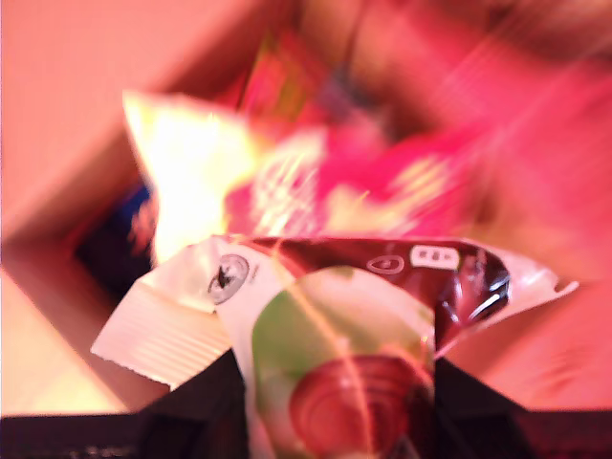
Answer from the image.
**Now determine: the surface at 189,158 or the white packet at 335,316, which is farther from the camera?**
surface at 189,158

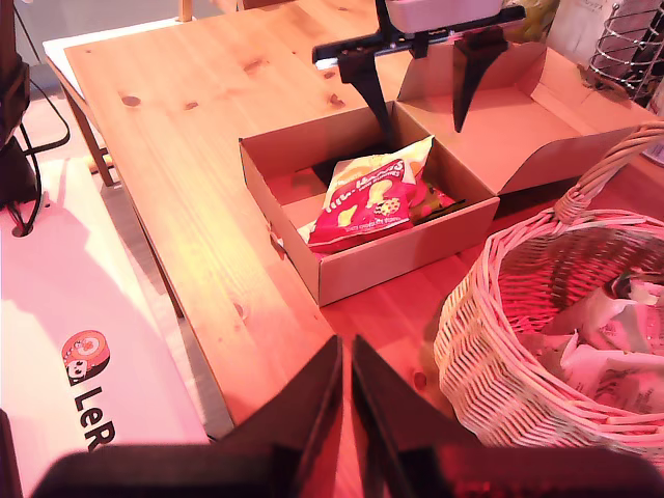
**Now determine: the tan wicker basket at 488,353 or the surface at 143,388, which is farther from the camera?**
surface at 143,388

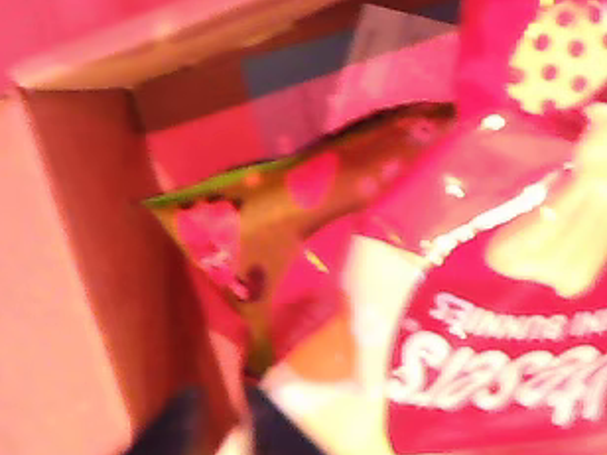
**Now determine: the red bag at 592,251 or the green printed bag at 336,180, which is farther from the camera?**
green printed bag

